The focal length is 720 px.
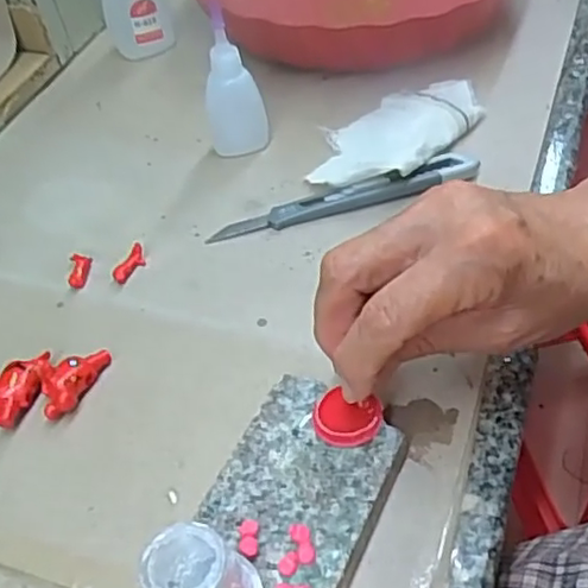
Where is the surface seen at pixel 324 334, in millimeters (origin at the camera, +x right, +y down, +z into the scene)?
(12, 15, 276)

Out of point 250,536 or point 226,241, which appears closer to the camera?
point 250,536

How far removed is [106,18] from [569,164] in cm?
34.4

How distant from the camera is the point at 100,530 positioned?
0.953 feet

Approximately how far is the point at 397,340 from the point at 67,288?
20.2 cm

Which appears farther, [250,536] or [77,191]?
[77,191]

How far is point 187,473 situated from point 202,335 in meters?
0.07

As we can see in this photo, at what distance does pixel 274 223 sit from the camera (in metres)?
0.40

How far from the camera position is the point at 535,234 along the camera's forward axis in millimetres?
248

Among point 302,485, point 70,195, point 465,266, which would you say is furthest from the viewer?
point 70,195

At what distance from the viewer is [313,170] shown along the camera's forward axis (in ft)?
1.39

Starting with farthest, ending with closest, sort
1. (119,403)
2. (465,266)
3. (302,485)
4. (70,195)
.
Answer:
(70,195)
(119,403)
(302,485)
(465,266)

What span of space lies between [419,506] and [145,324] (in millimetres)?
161

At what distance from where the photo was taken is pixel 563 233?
0.847ft

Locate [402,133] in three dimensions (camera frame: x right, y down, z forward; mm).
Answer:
(64, -94, 424)

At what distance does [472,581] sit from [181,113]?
349 mm

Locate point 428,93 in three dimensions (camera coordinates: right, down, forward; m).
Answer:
(0.083, -0.125, 0.445)

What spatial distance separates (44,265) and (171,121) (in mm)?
138

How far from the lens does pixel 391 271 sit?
10.24 inches

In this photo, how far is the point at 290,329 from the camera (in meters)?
0.34

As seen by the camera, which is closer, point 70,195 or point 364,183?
point 364,183

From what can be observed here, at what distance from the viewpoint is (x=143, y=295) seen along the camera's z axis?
371mm

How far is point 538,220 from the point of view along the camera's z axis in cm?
25.6
